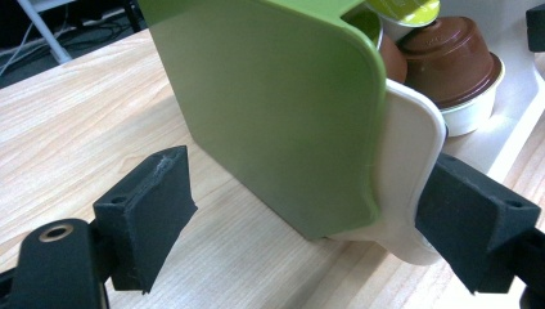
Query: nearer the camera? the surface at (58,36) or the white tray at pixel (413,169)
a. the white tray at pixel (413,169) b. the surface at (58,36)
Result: a
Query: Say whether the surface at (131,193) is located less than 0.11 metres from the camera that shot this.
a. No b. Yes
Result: b
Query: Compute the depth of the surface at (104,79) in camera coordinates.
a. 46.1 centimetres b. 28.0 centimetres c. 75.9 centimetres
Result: b
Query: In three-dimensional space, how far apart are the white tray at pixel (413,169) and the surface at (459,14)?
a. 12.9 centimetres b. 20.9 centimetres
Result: a
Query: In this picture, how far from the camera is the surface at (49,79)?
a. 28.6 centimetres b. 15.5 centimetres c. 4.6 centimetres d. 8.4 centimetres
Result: a
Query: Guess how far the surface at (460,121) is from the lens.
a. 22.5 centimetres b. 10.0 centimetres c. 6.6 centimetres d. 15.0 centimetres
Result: d
